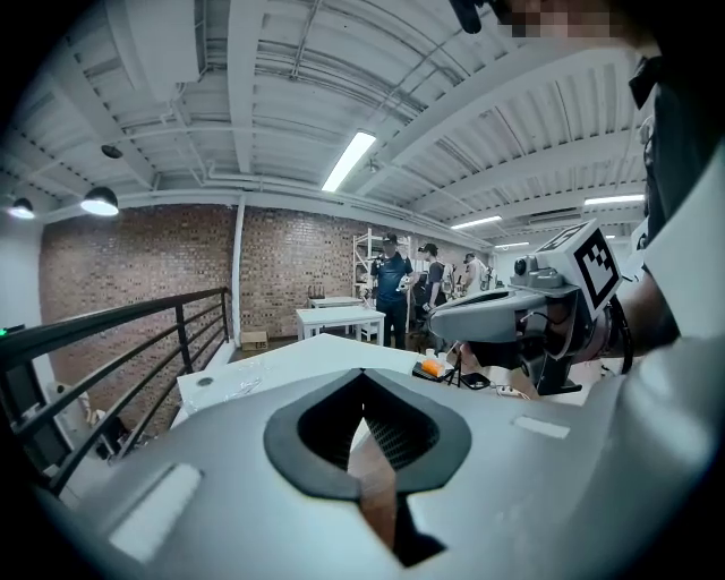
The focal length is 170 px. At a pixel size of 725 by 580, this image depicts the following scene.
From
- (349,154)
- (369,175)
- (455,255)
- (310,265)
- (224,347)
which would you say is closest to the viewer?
(349,154)

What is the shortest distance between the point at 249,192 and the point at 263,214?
1.538ft

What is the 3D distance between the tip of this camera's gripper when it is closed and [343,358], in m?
0.67

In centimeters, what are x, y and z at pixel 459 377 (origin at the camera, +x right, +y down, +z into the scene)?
(81.4, 77.5, 121.7)

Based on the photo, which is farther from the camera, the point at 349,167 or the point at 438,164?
the point at 438,164

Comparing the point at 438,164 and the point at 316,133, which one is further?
the point at 438,164

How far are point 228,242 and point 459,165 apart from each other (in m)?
3.90

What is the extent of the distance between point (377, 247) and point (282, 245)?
170.9cm

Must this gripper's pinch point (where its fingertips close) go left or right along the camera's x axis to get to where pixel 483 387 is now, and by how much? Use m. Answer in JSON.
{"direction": "right", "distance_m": 0.959}

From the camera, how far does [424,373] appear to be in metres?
1.14

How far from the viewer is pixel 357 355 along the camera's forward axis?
75.6 cm

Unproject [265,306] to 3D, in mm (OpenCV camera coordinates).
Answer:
(-1608, 362, 2658)

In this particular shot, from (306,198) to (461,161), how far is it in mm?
2663

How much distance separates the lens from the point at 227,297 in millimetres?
2345

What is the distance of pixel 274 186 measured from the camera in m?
2.24

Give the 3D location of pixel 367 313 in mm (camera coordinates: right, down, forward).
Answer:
(62, 289, 1737)

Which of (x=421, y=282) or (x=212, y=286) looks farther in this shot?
(x=421, y=282)

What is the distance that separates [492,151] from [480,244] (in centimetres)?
365.0

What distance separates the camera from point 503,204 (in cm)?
313.1

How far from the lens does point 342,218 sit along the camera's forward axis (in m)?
3.27

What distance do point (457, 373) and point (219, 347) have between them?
8.860ft

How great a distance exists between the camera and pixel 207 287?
86.50 inches

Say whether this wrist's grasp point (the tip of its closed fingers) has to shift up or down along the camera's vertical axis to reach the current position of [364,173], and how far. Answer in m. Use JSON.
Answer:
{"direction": "up", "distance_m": 1.889}

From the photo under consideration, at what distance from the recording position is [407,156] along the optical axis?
180.6 cm

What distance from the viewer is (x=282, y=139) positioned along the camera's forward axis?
172.5 centimetres

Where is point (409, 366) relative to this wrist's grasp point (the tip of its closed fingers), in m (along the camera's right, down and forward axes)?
(0.183, 0.272, 0.525)

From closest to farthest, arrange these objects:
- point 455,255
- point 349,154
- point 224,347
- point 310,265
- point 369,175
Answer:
point 349,154 → point 224,347 → point 369,175 → point 310,265 → point 455,255
